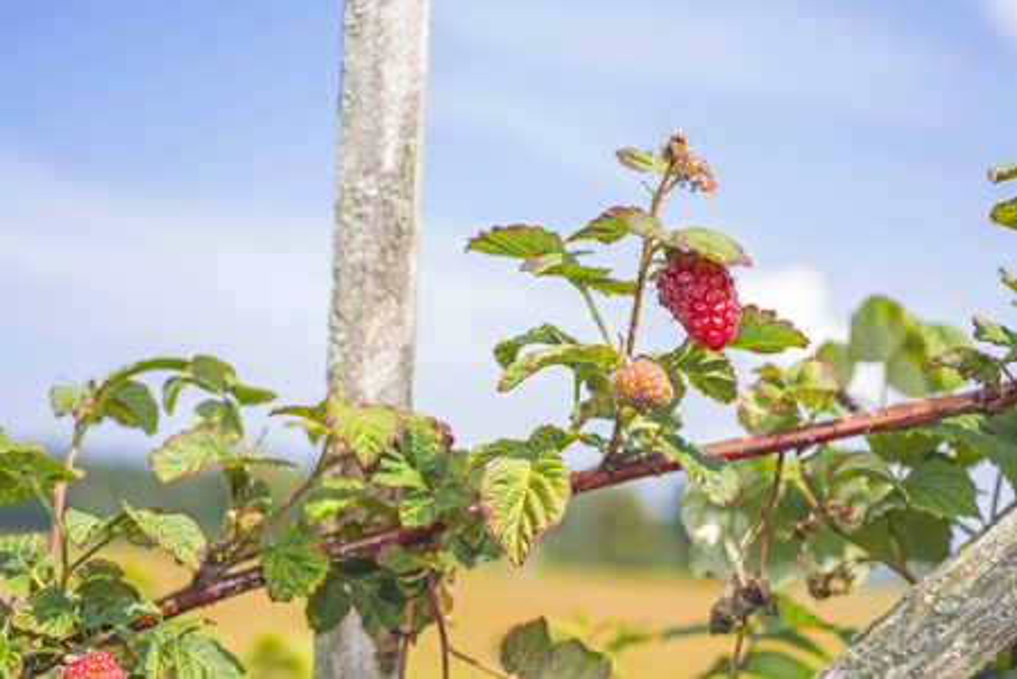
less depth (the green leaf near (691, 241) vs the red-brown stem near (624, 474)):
green leaf
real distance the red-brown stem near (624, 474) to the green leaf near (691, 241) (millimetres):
83
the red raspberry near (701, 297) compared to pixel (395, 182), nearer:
red raspberry near (701, 297)
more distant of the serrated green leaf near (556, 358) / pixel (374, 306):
pixel (374, 306)
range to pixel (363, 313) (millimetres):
473
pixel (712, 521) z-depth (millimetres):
518
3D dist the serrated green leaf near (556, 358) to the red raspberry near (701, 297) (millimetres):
38
